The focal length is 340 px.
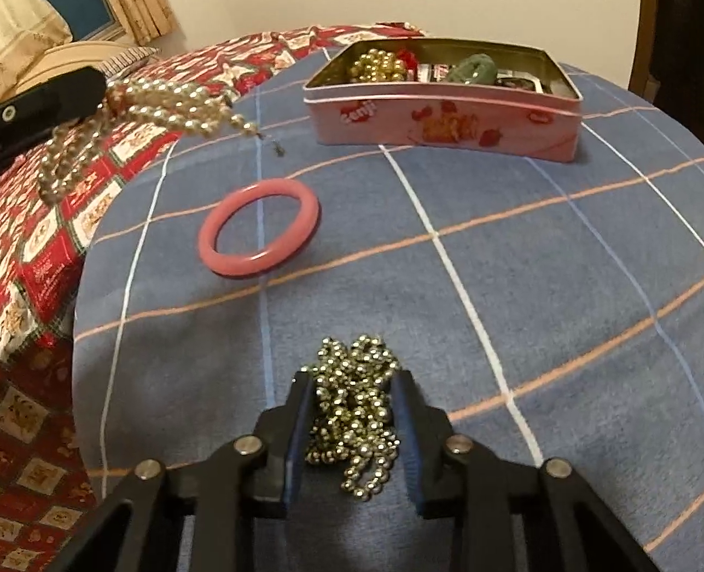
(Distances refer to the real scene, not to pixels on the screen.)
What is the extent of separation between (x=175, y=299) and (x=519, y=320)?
177mm

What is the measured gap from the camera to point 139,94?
0.300 ft

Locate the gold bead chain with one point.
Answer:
(358, 406)

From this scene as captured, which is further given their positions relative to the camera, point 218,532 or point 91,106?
point 91,106

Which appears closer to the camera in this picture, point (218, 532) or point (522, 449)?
point (218, 532)

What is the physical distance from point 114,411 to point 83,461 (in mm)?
36

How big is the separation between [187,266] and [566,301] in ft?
0.677

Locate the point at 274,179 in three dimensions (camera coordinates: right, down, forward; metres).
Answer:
(-0.054, -0.074, 0.221)

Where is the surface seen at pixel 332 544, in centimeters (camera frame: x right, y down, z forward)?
(-0.6, 8.8, 8.9)

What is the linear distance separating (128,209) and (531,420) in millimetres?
311

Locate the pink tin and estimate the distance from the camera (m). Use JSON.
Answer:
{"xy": [444, 112], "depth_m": 0.194}

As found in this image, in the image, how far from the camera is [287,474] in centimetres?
6.8

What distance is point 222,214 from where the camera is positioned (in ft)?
0.690

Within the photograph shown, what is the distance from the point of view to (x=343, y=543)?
8.9 cm

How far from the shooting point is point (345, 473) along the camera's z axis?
0.103m

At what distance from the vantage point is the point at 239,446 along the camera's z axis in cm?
7.4

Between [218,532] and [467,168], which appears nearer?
[218,532]

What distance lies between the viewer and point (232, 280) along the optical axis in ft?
0.576

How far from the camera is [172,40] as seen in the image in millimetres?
1554
